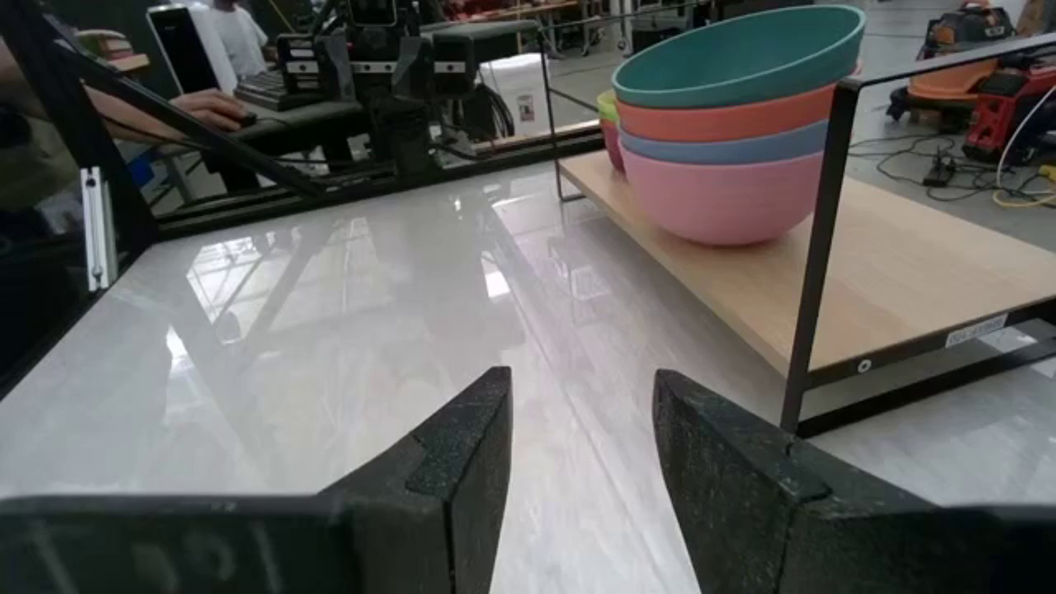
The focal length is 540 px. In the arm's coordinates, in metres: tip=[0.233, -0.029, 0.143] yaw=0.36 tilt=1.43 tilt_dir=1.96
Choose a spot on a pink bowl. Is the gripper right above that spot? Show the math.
Pink bowl: pixel (723, 205)
Going straight down, the gripper lands: below the image
Error right in the image ≈ 0.102 m
Error up in the image ≈ 0.245 m
Image right, in the arm's axes = (cos(yaw), sin(yaw)) = (cos(0.36), sin(0.36)) = (0.936, 0.352)
Image up, in the arm's axes = (-sin(yaw), cos(yaw)) = (-0.352, 0.936)
Move = error right × image right + error up × image up = 0.102 × (0.936, 0.352) + 0.245 × (-0.352, 0.936) = (0.009, 0.265) m
Goal = tip + move = (0.233, -0.029) + (0.009, 0.265) = (0.242, 0.236) m
Distance to move = √(0.009² + 0.265²) = 0.265 m
Lined up (within 0.02 m)? 0.265 ≥ 0.02, so no
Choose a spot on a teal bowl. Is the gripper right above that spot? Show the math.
Teal bowl: pixel (771, 55)
Going straight down, the gripper lands: below the image
Error right in the image ≈ 0.160 m
Error up in the image ≈ 0.331 m
Image right, in the arm's axes = (cos(yaw), sin(yaw)) = (cos(0.36), sin(0.36)) = (0.936, 0.352)
Image up, in the arm's axes = (-sin(yaw), cos(yaw)) = (-0.352, 0.936)
Move = error right × image right + error up × image up = 0.160 × (0.936, 0.352) + 0.331 × (-0.352, 0.936) = (0.033, 0.366) m
Goal = tip + move = (0.233, -0.029) + (0.033, 0.366) = (0.266, 0.337) m
Distance to move = √(0.033² + 0.366²) = 0.367 m
Lined up (within 0.02 m)? 0.367 ≥ 0.02, so no
